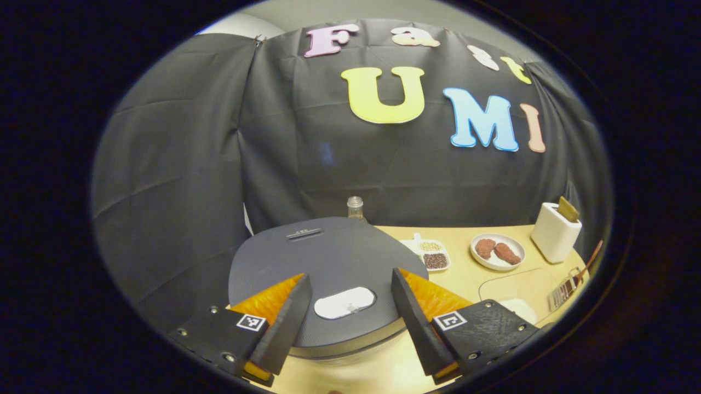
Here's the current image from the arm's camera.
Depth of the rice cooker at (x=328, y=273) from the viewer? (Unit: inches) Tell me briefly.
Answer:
The rice cooker at (x=328, y=273) sits 6.9 in from the camera.
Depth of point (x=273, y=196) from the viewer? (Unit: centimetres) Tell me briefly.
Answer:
The camera is separated from point (x=273, y=196) by 77.0 cm.
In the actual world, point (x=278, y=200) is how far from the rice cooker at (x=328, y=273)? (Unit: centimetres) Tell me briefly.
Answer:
The distance separating point (x=278, y=200) and the rice cooker at (x=328, y=273) is roughly 68.5 cm.
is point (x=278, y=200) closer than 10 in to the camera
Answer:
No
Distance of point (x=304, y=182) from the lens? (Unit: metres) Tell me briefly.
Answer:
The camera sees point (x=304, y=182) at a depth of 0.751 m.
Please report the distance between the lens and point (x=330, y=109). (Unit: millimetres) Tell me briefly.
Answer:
The estimated depth of point (x=330, y=109) from the camera is 652 mm.
